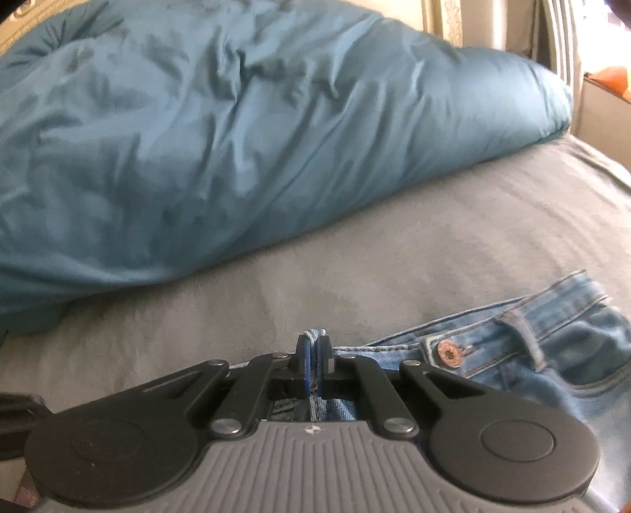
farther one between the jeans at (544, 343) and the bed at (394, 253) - The bed.
